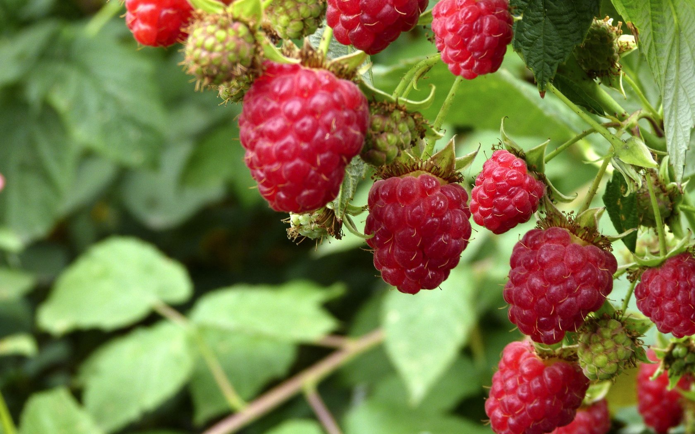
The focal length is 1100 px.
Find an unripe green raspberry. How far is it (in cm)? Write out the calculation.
Location: (219, 49)
Endpoints: (184, 52), (256, 46)
Apparent size = √((256 - 184)² + (52 - 46)²) = 72 px
Actual size ≈ 1.1 cm
Distance from the camera = focal length × actual size / apparent size = 1100 × 1.1 / 72 = 16.8 cm
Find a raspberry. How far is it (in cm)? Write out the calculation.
Location: (301, 134)
Endpoints: (292, 211), (308, 68)
Apparent size = √((308 - 292)² + (211 - 68)²) = 144 px
Actual size ≈ 2.3 cm
Distance from the camera = focal length × actual size / apparent size = 1100 × 2.3 / 144 = 17.6 cm
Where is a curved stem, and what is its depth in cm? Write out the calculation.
Location: (657, 216)
Endpoints: (648, 173), (664, 256)
Apparent size = √((664 - 648)² + (256 - 173)²) = 85 px
Actual size ≈ 1.5 cm
Distance from the camera = focal length × actual size / apparent size = 1100 × 1.5 / 85 = 19.4 cm
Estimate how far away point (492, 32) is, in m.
0.186
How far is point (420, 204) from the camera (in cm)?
19.1
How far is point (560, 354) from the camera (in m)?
0.211
